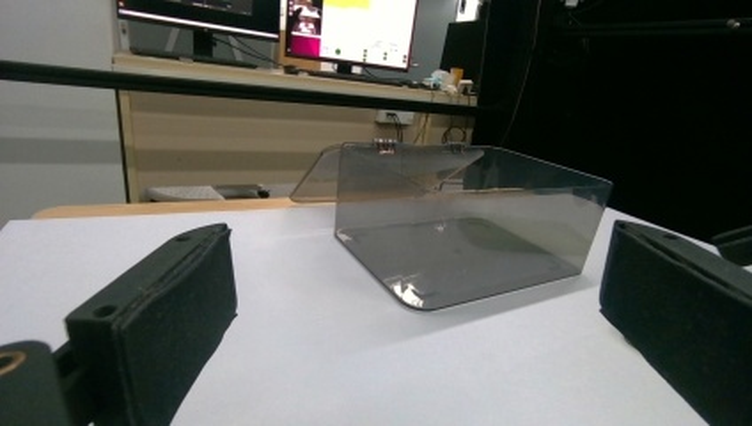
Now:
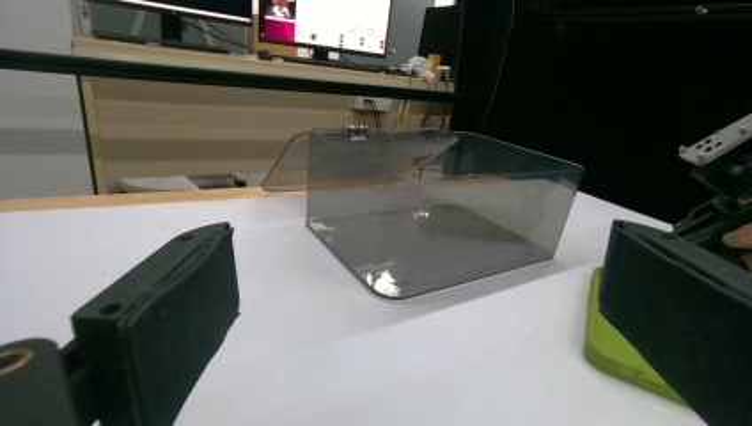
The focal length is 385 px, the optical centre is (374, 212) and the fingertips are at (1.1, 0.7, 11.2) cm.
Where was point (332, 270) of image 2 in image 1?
[361, 281]
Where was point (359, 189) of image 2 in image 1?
[388, 201]
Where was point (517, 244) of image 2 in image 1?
[543, 258]
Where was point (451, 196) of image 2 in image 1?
[478, 209]
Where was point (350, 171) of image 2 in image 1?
[380, 184]
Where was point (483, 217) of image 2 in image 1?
[509, 231]
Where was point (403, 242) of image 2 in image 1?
[431, 254]
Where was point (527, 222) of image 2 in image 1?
[554, 237]
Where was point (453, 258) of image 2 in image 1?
[479, 271]
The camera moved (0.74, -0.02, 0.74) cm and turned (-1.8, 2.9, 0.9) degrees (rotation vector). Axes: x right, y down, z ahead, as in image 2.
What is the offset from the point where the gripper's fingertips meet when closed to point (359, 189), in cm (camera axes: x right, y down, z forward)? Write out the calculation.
In image 1: (388, 201)
Lens distortion: small
Without the rotation = (388, 201) rotated by (1.8, -2.9, -0.9) degrees = (368, 189)
Shift in x = 368 - 359 = 9 px, too small to triangulate
Estimated depth: about 29.5 cm
Right of the camera = (x - centre x) * depth / focal length = (359 - 374) * 29.5 / 385 = -1.1 cm
Down from the camera = (y - centre y) * depth / focal length = (189 - 212) * 29.5 / 385 = -1.8 cm
From the fingertips = (right, down, depth) - fingertips = (-1.1, -1.8, 29.5) - (1.1, 0.7, 11.2) = (-2.2, -2.5, 18.3) cm
Would the fingertips close on that exact spot? no
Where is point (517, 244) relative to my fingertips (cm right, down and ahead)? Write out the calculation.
In image 1: (543, 258)
Lens distortion: small
Without the rotation = (543, 258) rotated by (1.8, -2.9, -0.9) degrees = (520, 243)
Shift in x = 520 - 517 = 3 px, too small to triangulate
Estimated depth: about 35.0 cm
Right of the camera = (x - centre x) * depth / focal length = (517 - 374) * 35.0 / 385 = 13.0 cm
Down from the camera = (y - centre y) * depth / focal length = (244 - 212) * 35.0 / 385 = 2.9 cm
From the fingertips = (right, down, depth) - fingertips = (13.0, 2.9, 35.0) - (1.1, 0.7, 11.2) = (11.9, 2.2, 23.8) cm
Would the fingertips close on that exact spot? no
